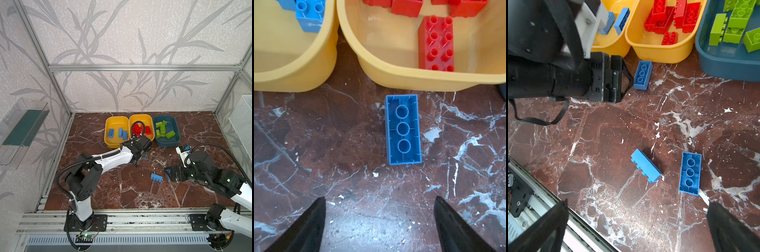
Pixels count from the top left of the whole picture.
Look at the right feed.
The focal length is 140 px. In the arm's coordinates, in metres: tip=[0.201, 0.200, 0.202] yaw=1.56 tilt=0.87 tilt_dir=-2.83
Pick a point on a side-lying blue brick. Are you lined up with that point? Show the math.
Side-lying blue brick: pixel (646, 166)
Spot straight below the gripper: (670, 191)
Gap right in the picture ~ -0.036 m
Gap up in the picture ~ 0.042 m
Picture right, in the arm's axes = (cos(yaw), sin(yaw)) = (cos(1.56), sin(1.56)) = (0.011, 1.000)
Picture up, in the arm's axes = (-sin(yaw), cos(yaw)) = (-1.000, 0.011)
Move = gap right * picture right + gap up * picture up = -0.036 * (0.011, 1.000) + 0.042 * (-1.000, 0.011) = (-0.042, -0.036) m
Goal = tip + move = (0.201, 0.200) + (-0.042, -0.036) = (0.159, 0.164) m
Length of the move = sqrt((-0.042)**2 + (-0.036)**2) = 0.055 m
Lined up (within 0.02 m)? 0.055 >= 0.02, so no
